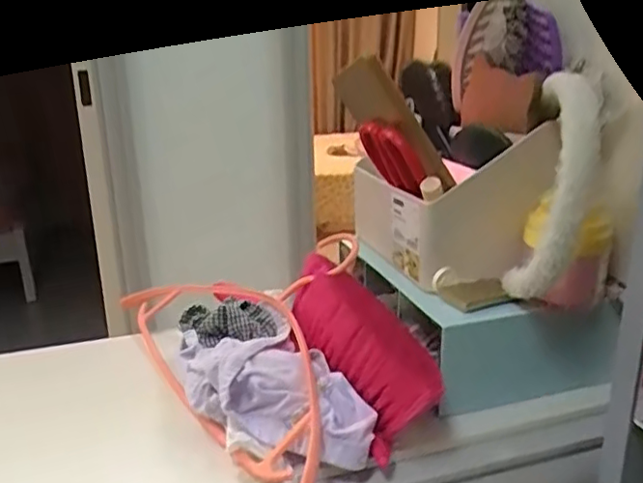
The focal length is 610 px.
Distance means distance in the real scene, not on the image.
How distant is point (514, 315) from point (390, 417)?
127 mm

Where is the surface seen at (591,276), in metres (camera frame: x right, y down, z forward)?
(0.206, 0.027, 0.464)

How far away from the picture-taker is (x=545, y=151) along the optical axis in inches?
18.20

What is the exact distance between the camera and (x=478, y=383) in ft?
1.54

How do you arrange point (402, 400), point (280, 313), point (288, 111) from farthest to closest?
point (288, 111)
point (280, 313)
point (402, 400)

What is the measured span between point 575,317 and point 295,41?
1.22 metres

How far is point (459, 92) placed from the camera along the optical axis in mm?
547

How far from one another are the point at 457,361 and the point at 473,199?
124 millimetres

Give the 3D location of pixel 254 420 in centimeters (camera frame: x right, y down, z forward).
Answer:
(-4.7, 12.6, 42.9)

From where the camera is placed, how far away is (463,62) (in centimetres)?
52.6

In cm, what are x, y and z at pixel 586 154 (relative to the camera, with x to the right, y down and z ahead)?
(16.6, -5.5, 38.1)

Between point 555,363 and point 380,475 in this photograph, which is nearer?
point 380,475

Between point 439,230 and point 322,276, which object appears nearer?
point 439,230

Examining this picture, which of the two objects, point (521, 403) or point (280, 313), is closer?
point (521, 403)

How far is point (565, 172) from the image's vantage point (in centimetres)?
38.0

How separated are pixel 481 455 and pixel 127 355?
0.35 m

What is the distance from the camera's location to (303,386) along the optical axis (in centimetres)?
42.7

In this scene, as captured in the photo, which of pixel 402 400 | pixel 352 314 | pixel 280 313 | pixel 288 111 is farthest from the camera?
pixel 288 111

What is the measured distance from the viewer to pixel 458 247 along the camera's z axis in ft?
1.58

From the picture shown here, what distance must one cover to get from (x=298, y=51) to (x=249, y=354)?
1245 mm

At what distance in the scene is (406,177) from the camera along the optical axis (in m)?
0.51

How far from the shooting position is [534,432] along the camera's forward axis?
0.46 m

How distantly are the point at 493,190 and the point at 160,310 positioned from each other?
13.96 inches
